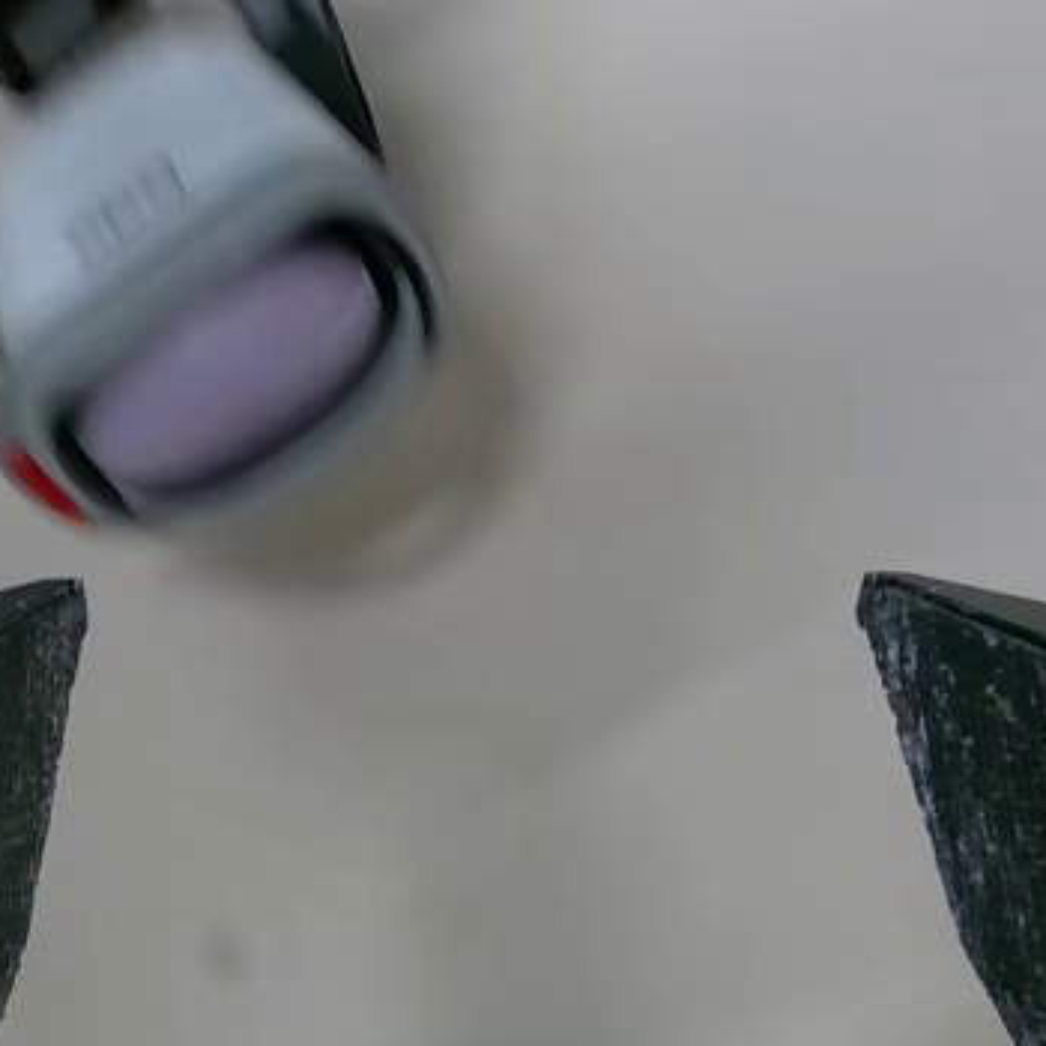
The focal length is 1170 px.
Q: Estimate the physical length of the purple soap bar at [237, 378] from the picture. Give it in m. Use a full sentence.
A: The real-world length of the purple soap bar at [237, 378] comes to approximately 0.048 metres.
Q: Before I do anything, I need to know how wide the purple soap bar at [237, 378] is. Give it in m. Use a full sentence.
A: The purple soap bar at [237, 378] has a width of 0.024 metres.
